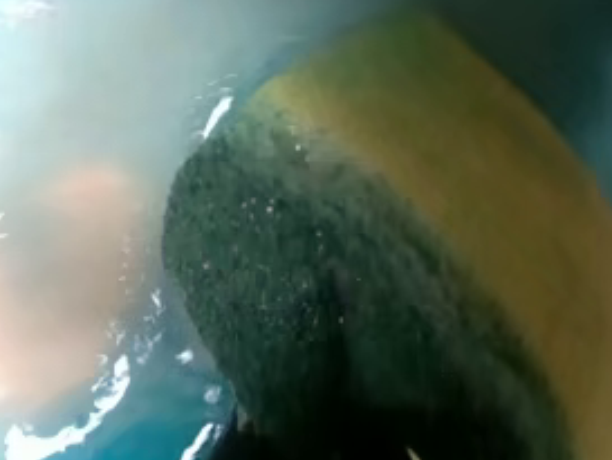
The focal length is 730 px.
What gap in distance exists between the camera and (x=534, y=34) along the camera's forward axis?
0.294 feet

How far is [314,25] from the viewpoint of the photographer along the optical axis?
0.272ft

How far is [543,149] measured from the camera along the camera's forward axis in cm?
9.4

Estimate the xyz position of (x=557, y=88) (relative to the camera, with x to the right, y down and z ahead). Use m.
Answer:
(0.033, -0.019, 0.094)

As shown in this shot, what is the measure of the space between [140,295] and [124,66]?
0.031m

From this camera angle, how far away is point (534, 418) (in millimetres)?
87

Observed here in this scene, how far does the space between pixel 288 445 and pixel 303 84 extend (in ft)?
0.135

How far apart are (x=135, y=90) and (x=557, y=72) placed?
0.175 ft

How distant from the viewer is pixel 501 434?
0.086 metres

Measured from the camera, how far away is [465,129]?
3.48 inches

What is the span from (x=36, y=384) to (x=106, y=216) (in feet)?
0.089

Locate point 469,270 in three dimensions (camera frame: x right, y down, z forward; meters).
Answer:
(0.019, 0.005, 0.085)

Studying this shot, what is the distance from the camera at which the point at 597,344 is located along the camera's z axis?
0.301 feet

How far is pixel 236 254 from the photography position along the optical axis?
8.9 cm

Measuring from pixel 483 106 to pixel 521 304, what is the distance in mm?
25

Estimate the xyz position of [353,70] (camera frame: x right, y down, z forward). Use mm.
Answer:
(6, -19, 86)

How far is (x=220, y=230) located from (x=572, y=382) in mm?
46

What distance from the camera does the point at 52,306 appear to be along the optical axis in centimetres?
9.5

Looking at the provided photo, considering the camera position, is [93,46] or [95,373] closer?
[93,46]
